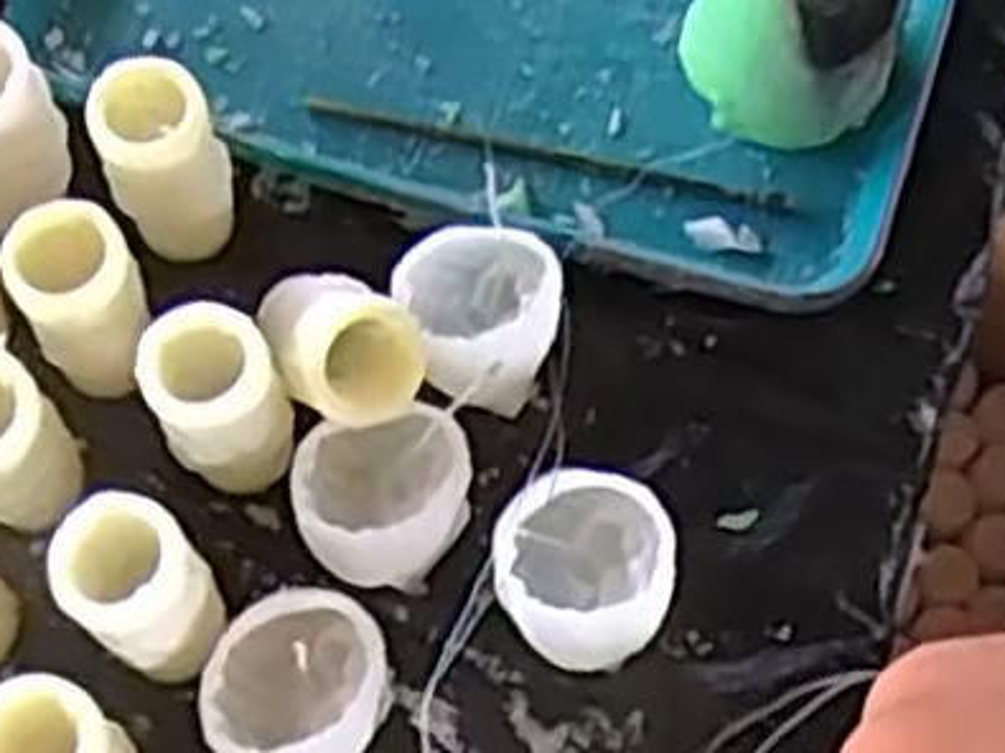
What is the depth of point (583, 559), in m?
0.637
